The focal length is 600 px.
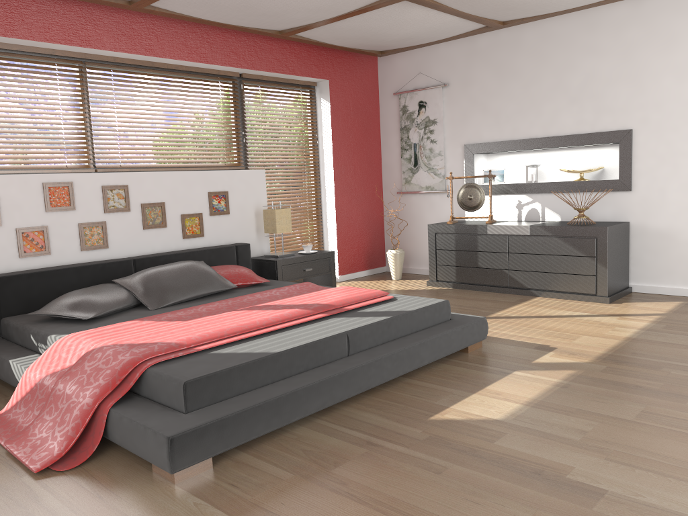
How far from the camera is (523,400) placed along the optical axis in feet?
9.07

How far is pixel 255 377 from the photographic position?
2532mm

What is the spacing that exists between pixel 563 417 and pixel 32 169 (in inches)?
152

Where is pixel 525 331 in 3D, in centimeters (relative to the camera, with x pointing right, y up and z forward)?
(121, -49, 397)

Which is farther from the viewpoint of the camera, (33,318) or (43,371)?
(33,318)

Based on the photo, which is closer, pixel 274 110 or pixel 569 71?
pixel 569 71

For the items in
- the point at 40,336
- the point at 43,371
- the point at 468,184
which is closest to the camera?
the point at 43,371

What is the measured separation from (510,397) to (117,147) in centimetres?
355

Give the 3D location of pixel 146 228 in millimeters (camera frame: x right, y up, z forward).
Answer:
(-1528, 231, 4602)

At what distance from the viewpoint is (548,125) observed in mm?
5426

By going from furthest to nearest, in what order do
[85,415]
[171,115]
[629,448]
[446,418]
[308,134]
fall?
[308,134] > [171,115] > [446,418] > [85,415] > [629,448]

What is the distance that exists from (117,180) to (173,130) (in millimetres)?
846

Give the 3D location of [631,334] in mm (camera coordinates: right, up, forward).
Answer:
(1828, -484, 3784)

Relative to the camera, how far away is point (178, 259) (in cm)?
462

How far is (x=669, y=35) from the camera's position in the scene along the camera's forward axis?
15.4 ft

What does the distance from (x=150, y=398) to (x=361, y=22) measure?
3.64 meters

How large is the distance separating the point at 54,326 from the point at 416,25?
12.0 ft

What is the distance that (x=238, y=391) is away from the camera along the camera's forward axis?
2473 mm

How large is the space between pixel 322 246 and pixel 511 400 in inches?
152

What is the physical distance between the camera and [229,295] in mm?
4093

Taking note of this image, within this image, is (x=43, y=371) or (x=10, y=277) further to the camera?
(x=10, y=277)

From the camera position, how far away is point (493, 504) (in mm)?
1895

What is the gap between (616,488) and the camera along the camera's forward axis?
76.9 inches
